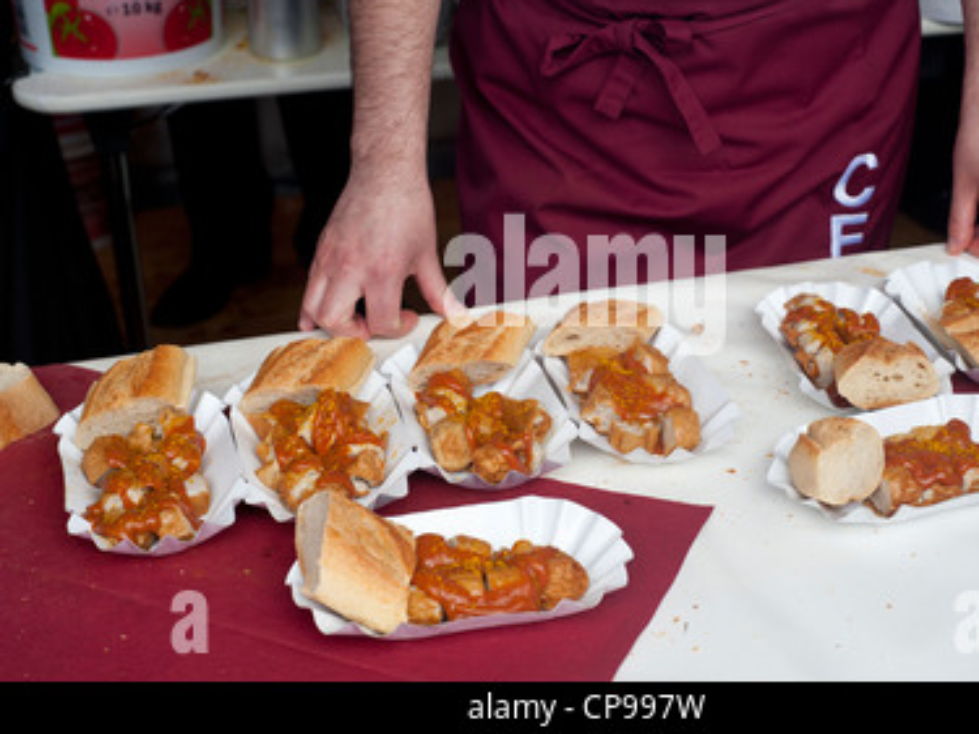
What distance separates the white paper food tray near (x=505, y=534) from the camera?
approximately 1.26 m
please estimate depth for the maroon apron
approximately 1.62 m
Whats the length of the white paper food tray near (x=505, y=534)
approximately 0.21 m
